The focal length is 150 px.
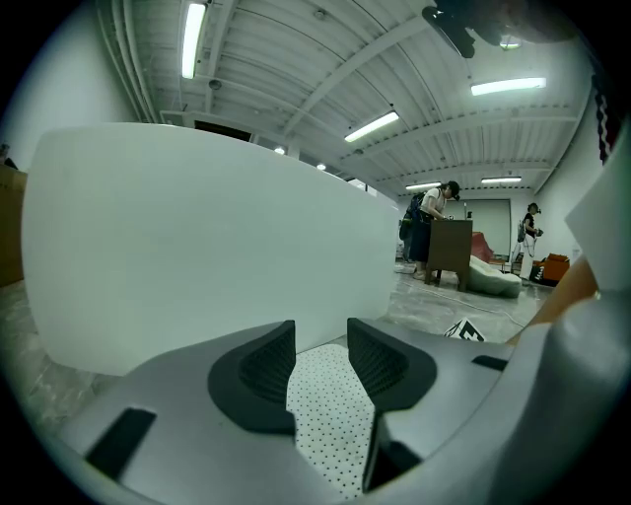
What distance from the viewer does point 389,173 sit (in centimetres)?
432.3

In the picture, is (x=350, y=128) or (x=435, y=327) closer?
(x=435, y=327)

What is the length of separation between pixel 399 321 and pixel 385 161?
448.3cm

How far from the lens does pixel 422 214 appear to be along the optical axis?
68.01 inches

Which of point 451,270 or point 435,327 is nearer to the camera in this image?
point 435,327

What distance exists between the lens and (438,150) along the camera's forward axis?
8.626 feet

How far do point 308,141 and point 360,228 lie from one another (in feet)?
12.581

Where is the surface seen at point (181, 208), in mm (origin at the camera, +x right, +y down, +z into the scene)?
(-254, -79, 215)

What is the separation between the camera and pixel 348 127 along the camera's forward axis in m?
2.616

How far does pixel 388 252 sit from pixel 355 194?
344 mm

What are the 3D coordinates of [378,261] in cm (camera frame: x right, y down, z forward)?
(25.9, 4.9, 62.0)

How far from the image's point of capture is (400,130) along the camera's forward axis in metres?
2.381

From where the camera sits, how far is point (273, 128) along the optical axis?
265.6 centimetres

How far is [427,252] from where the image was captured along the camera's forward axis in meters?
1.752

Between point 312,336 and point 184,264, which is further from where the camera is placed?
point 312,336

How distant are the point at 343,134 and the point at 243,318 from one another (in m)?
3.867

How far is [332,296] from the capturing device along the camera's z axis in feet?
1.535

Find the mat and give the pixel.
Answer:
(331,414)

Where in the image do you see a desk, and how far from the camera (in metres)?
[450, 246], 1.321 metres
